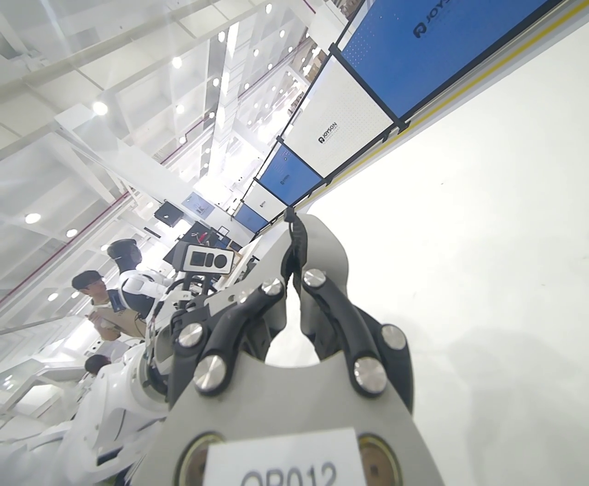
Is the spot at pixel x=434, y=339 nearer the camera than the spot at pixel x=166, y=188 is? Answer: Yes.
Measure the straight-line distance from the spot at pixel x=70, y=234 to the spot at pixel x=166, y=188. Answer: Approx. 2.68 meters.
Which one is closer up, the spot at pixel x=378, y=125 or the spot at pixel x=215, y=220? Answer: The spot at pixel x=378, y=125.
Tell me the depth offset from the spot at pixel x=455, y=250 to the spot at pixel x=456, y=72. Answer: Approx. 1.54 meters.
